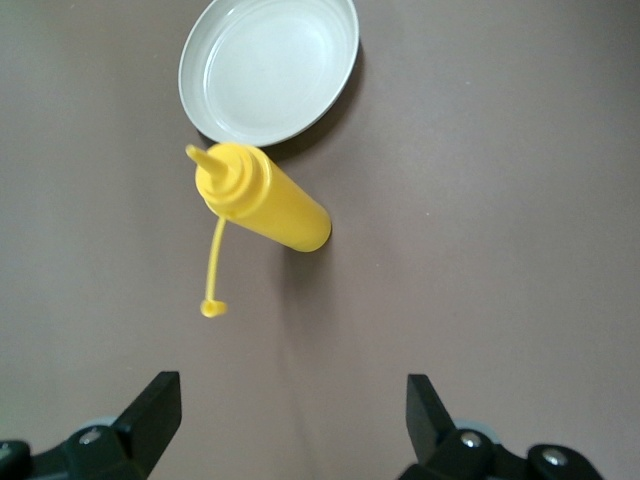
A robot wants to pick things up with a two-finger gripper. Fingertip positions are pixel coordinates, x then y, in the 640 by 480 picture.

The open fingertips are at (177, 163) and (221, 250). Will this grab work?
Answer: No

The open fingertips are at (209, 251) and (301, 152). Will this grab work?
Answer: No

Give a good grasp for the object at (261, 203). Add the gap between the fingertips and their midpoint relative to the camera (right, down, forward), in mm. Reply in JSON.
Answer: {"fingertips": [[206, 226], [262, 134]], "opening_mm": 64, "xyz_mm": [-52, -36, 230]}

